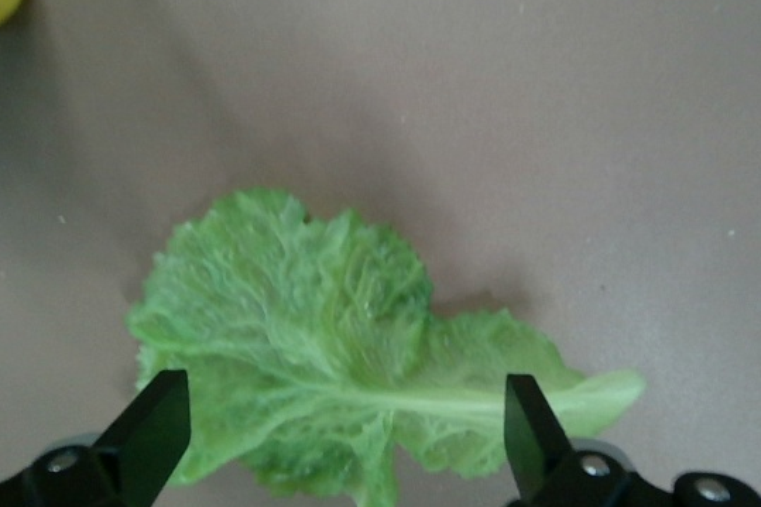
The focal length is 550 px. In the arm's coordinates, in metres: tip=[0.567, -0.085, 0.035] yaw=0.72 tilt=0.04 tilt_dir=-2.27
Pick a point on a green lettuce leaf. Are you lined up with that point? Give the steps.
Green lettuce leaf: pixel (304, 332)
Spot straight below the gripper: (358, 349)
Offset right in the picture: about -0.018 m
Offset up in the picture: about 0.007 m
Picture right, in the arm's axes = (cos(yaw), sin(yaw)) = (cos(0.72), sin(0.72)) = (0.752, 0.659)
Picture up, in the arm's axes = (-sin(yaw), cos(yaw)) = (-0.659, 0.752)
Move = offset right * picture right + offset up * picture up = -0.018 * (0.752, 0.659) + 0.007 * (-0.659, 0.752) = (-0.018, -0.007) m
Goal = tip + move = (0.567, -0.085) + (-0.018, -0.007) = (0.549, -0.092) m
Distance to move = sqrt((-0.018)^2 + (-0.007)^2) = 0.019 m
Lined up (within 0.02 m)? 0.019 < 0.02, so yes
